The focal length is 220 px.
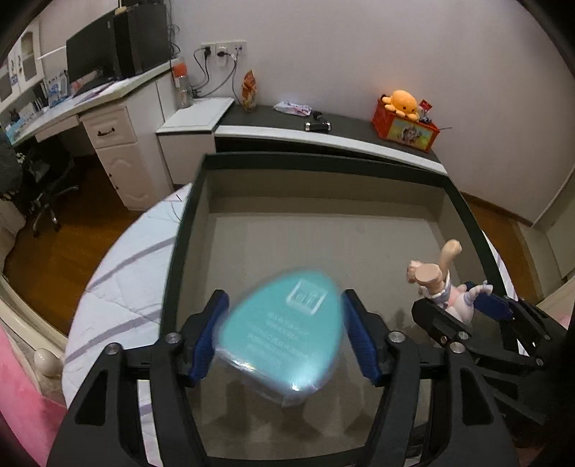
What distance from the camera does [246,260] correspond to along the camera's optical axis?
18.7cm

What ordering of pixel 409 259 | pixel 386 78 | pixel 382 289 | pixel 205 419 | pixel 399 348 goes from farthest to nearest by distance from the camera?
pixel 386 78 > pixel 409 259 > pixel 382 289 > pixel 205 419 > pixel 399 348

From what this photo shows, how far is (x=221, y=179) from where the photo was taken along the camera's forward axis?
0.666ft

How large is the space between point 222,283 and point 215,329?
9.2 centimetres

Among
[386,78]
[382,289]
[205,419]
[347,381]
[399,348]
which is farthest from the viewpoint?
[386,78]

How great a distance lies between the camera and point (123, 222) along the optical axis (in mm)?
1040

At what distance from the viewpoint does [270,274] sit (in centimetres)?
18.1

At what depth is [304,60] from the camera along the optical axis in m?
0.86

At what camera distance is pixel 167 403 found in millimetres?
43

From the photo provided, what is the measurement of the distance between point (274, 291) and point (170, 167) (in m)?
1.16

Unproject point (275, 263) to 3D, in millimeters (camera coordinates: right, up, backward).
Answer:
(-6, -22, -188)

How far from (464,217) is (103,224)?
60.59 inches

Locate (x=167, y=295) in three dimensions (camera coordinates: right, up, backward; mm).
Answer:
(-66, -34, -112)

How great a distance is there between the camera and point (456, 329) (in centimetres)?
8.8

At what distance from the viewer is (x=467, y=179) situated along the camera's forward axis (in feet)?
4.15

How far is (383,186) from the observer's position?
21.8 centimetres

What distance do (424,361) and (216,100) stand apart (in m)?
1.32

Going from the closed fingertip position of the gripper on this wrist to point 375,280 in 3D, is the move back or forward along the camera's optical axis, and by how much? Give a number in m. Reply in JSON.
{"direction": "forward", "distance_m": 0.053}

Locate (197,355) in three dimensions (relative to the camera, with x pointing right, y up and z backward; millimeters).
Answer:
(-31, -43, -68)

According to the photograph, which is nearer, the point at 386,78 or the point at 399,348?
the point at 399,348

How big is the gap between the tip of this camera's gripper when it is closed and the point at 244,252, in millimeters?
73

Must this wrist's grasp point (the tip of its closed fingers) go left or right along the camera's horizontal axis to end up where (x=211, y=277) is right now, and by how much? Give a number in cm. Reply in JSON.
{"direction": "left", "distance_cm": 5.8}

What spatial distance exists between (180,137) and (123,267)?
91.4 centimetres

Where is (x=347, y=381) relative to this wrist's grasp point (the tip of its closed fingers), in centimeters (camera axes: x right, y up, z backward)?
(4.9, -7.3, -0.3)

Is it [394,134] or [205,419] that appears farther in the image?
[394,134]

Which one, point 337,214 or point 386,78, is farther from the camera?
point 386,78

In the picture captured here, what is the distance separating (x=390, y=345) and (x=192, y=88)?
4.579 ft
